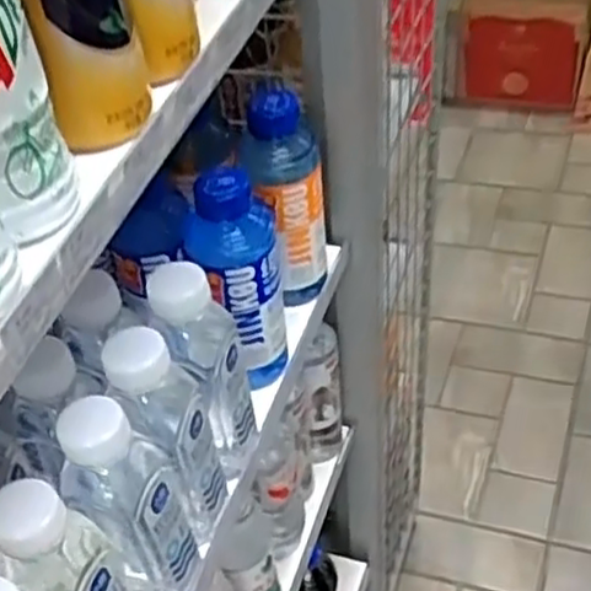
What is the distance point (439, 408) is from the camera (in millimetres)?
2021

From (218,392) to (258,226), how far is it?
0.130 m

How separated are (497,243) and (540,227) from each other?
0.525ft

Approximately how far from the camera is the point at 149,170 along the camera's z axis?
18.79 inches

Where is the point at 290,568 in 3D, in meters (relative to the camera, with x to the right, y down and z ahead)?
(-0.005, 0.296, 0.891)

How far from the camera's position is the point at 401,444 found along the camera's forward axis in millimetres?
1471

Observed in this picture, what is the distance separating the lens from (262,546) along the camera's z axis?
0.789 m

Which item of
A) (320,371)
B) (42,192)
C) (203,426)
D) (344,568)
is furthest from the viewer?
(344,568)

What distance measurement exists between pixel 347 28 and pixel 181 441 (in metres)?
0.584

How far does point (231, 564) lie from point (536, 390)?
1.471 meters

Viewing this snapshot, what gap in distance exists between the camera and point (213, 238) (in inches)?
24.72

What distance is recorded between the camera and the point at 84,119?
18.36 inches

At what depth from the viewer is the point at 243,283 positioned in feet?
2.087

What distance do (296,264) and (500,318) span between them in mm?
1585

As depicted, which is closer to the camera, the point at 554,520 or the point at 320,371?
the point at 320,371

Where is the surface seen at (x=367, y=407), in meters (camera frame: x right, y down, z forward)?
(0.102, 0.160, 1.200)

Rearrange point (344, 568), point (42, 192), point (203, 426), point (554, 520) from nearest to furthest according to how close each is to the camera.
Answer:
point (42, 192)
point (203, 426)
point (344, 568)
point (554, 520)

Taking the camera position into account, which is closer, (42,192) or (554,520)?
(42,192)

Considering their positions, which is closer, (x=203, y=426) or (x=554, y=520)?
(x=203, y=426)

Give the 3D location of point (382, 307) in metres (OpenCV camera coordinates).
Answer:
(0.109, 0.020, 1.097)

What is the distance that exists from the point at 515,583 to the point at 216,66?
143.1 cm

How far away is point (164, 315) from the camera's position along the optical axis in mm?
549

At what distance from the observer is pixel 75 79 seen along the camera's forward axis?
45.4cm
